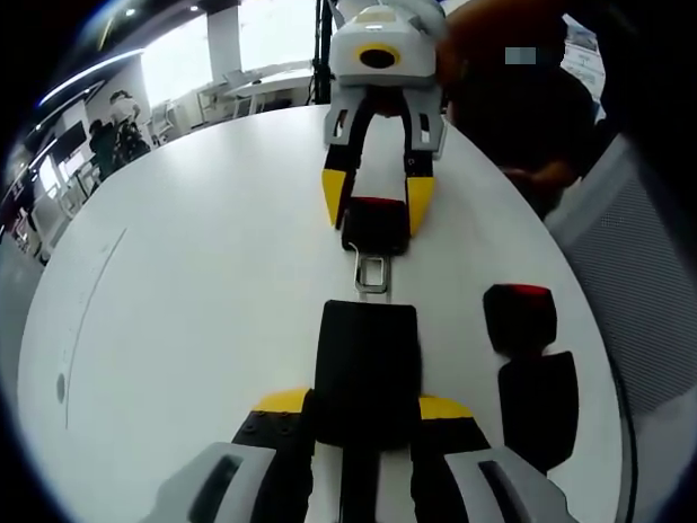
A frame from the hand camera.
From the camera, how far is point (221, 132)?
454 mm
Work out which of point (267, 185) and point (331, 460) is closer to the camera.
Point (331, 460)
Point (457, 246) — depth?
190 mm
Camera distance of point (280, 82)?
1424 mm
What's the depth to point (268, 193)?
245 mm
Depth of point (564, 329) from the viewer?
133 mm
